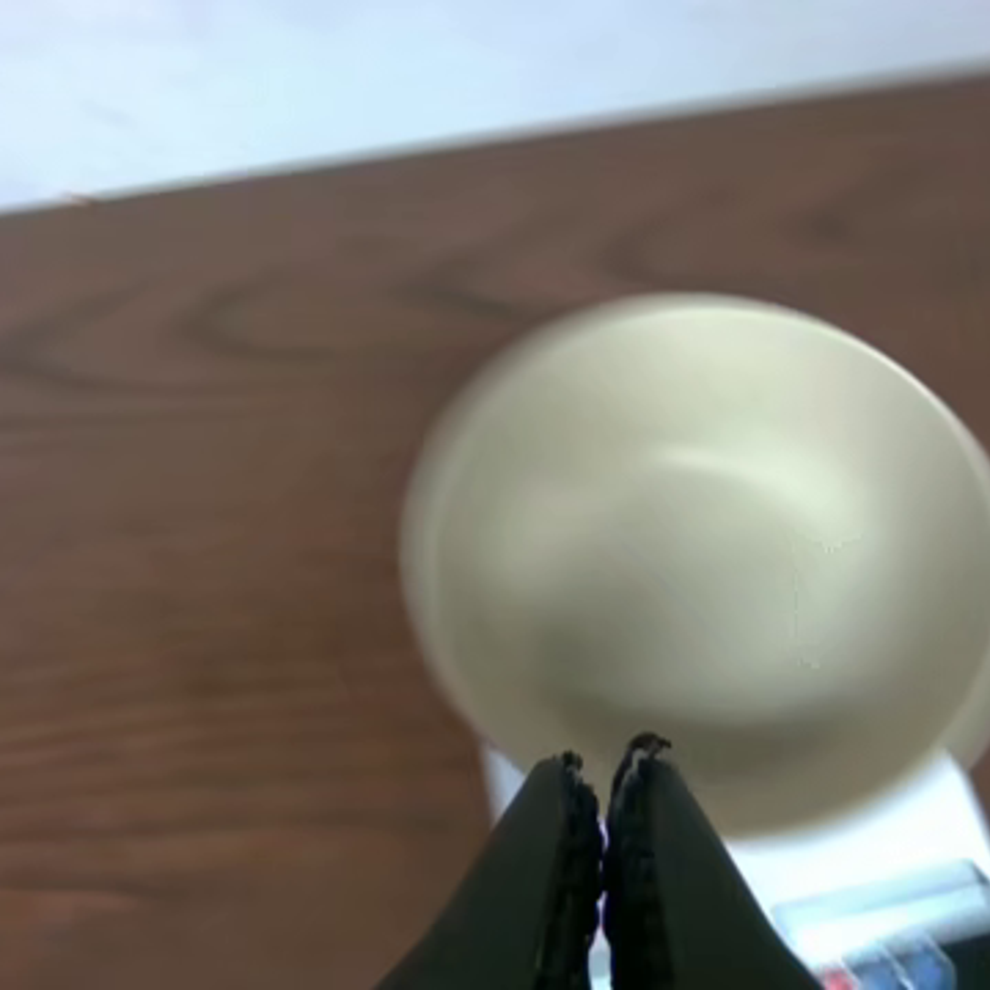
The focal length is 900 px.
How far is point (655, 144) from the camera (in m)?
0.49
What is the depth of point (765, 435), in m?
0.31
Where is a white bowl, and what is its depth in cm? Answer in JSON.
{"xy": [719, 567], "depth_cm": 31.1}
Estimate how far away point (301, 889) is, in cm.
29.4
